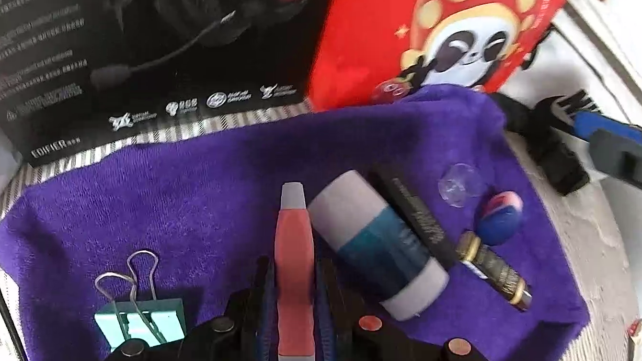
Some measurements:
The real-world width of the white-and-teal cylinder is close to 0.036 m.
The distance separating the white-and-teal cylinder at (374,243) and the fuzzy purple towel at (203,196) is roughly 0.090 m.
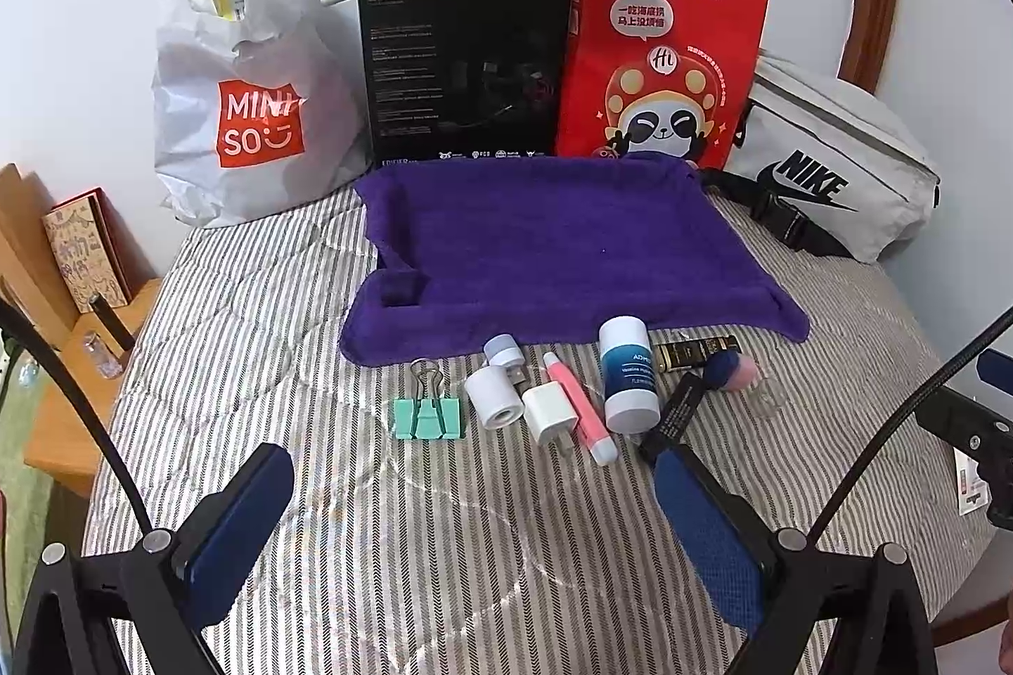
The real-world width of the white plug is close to 0.029 m.
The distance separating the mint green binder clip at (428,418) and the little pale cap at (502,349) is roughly 0.067 m.
